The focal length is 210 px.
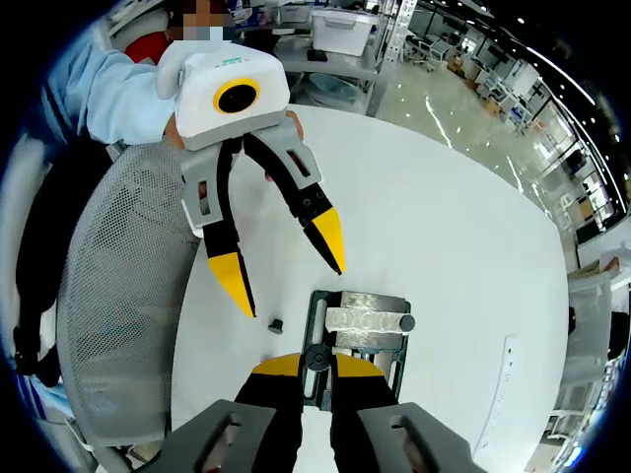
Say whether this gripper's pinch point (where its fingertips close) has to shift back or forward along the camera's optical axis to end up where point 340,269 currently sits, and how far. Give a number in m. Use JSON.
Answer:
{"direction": "forward", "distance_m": 0.032}

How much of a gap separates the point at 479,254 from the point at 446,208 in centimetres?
11.3

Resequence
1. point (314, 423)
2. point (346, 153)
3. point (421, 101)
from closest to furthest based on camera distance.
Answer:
point (314, 423), point (346, 153), point (421, 101)

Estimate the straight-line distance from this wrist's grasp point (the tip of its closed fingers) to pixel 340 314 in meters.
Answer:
0.085

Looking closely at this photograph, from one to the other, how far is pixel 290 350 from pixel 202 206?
0.629ft

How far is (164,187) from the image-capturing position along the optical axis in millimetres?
221

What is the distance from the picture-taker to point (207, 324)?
9.05 inches

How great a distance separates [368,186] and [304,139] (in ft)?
0.494

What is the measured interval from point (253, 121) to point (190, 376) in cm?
29.9

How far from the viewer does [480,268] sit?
30.1cm

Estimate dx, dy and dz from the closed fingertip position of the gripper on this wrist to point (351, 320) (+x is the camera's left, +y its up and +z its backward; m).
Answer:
(-0.030, -0.011, -0.081)

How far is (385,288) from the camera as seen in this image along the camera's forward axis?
0.271 metres

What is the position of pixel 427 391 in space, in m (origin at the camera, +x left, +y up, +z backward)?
(-0.162, -0.210, -0.226)

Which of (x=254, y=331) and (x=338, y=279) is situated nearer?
(x=254, y=331)

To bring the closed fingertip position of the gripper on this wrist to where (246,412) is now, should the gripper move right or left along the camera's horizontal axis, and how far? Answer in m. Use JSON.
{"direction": "left", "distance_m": 0.026}

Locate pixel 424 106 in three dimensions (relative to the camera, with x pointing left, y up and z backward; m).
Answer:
(-1.341, 1.824, -1.910)

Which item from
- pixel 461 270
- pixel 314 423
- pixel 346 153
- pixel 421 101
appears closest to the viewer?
pixel 314 423

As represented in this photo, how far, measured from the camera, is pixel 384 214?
12.16 inches

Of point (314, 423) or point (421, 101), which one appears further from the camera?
point (421, 101)

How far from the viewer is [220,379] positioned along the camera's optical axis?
0.208 metres

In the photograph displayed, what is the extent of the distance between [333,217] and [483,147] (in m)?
3.089

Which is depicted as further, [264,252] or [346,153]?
[346,153]

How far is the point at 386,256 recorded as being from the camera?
28.6cm

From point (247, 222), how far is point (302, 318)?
152mm

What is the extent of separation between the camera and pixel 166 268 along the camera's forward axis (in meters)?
0.243

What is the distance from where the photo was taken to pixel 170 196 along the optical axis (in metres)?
0.232

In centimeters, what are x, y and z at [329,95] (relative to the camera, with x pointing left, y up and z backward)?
(-6.6, 91.0, -96.4)
